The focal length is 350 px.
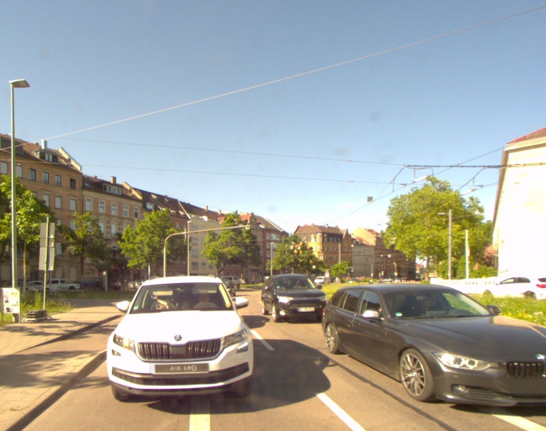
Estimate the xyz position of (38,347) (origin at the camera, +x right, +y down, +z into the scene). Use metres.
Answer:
(-5.79, 3.18, 7.41)

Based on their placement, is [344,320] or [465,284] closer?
[344,320]

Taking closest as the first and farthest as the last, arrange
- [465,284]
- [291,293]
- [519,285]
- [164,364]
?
[164,364] < [291,293] < [519,285] < [465,284]

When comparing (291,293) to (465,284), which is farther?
(465,284)

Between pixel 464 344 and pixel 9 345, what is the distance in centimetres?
939

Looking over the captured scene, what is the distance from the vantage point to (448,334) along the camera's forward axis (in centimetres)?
489

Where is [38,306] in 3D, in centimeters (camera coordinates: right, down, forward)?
(-1144, 426, 1492)

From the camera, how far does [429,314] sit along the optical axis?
20.7 feet

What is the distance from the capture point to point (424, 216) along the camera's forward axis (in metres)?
71.8

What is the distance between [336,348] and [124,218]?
59.8 meters

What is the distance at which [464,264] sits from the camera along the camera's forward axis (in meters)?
45.7

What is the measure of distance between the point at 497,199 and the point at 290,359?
61851 mm

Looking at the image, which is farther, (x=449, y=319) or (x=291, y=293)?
(x=291, y=293)

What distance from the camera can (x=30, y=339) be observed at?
8238mm

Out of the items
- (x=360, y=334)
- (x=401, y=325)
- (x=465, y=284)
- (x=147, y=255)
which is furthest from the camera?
(x=147, y=255)

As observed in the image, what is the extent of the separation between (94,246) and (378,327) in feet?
116

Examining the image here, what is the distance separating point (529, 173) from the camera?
1435 inches

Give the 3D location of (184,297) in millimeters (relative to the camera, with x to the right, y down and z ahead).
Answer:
(-1364, 1232, 5176)

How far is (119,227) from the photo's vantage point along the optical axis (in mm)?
58474

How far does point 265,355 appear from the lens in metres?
7.48

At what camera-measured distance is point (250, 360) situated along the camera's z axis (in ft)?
13.4

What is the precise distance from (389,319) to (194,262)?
243 ft

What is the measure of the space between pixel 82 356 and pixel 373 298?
596cm
